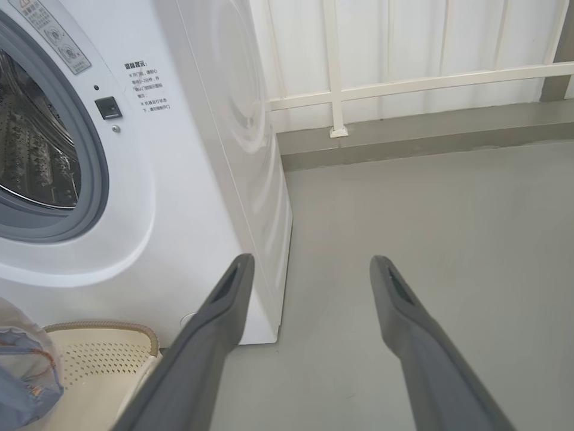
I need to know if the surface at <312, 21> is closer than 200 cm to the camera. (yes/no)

yes

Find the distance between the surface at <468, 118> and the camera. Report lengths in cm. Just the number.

102.0

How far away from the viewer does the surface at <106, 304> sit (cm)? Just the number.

49.7

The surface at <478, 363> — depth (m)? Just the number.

0.447

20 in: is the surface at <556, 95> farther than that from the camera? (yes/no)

yes

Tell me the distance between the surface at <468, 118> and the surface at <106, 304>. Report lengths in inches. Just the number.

46.9

